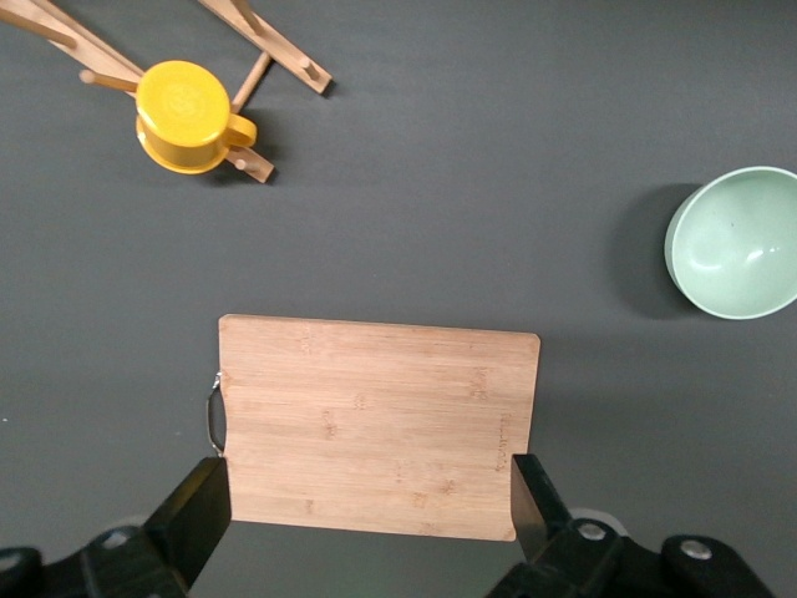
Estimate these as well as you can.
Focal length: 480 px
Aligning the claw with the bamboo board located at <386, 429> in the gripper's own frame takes 0.3in left and 4.0in down.
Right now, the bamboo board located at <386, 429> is 14.1in from the gripper tips.
